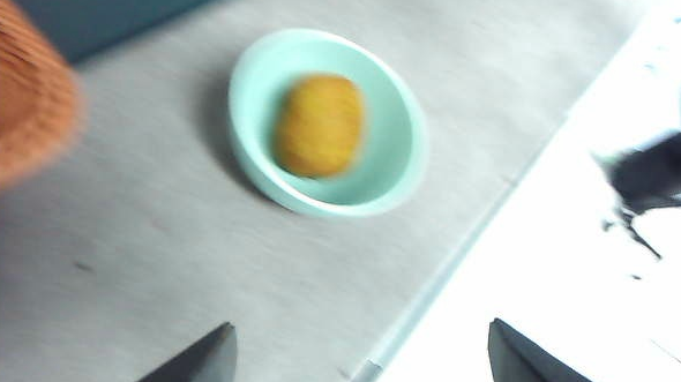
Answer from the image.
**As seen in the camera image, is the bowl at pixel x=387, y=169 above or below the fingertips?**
The bowl at pixel x=387, y=169 appears above the fingertips in the camera image.

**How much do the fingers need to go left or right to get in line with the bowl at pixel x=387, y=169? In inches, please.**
Something like 0.5 in to the right.

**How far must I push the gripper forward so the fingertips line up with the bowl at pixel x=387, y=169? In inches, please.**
Roughly 8.7 in ahead of the tips.

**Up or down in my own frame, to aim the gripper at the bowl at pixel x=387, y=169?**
Move down.

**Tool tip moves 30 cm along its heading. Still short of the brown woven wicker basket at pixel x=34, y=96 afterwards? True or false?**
false

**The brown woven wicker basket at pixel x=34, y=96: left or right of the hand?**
Easy: left.

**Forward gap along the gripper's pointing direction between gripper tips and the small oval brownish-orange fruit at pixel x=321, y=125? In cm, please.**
20.9 cm from the fingertips.

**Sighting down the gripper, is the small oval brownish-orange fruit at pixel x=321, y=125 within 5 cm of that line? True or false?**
true

